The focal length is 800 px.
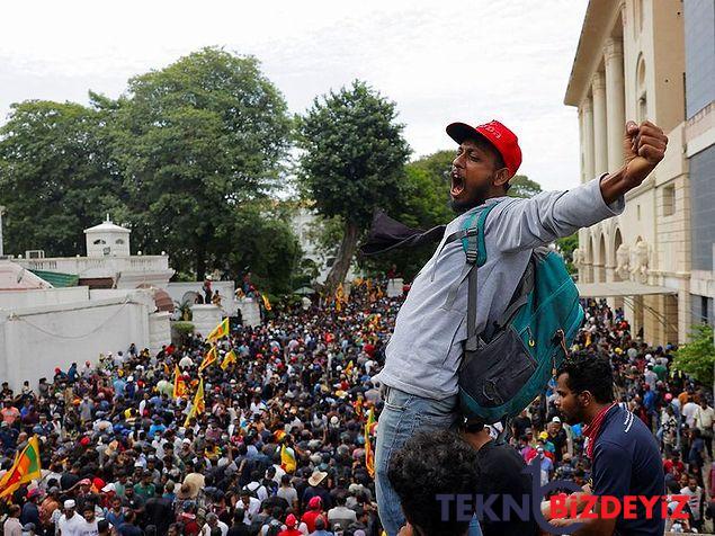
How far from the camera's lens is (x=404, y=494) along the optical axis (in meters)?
2.29

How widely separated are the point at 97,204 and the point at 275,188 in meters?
9.40

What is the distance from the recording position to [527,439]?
11.1m

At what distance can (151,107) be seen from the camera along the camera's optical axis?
127 ft

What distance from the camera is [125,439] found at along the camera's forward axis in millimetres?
11562

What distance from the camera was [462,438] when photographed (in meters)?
2.60

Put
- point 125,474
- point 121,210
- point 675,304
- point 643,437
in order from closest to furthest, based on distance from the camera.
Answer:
1. point 643,437
2. point 125,474
3. point 675,304
4. point 121,210

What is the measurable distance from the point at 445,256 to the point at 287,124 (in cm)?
3819

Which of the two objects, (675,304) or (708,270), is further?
(675,304)

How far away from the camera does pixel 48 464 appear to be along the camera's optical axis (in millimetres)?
10633

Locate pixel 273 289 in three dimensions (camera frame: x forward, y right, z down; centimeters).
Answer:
(4097, -435, 113)

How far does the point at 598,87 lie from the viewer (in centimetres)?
3959

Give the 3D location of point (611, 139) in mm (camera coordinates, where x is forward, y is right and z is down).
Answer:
(34156, 10921, -5533)

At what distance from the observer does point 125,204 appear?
129 ft

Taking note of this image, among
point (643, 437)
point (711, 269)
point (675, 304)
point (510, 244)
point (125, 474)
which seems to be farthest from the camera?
point (675, 304)

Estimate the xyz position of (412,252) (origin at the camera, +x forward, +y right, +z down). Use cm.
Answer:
(4509, 313, -86)

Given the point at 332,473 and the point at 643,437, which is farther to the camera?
the point at 332,473

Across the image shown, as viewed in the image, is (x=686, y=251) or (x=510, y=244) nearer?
(x=510, y=244)

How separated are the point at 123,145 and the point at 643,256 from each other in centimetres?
2487

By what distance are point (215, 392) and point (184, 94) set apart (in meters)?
25.9

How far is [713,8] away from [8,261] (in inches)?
854

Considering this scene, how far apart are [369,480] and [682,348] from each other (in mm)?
8070

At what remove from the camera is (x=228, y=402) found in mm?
15250
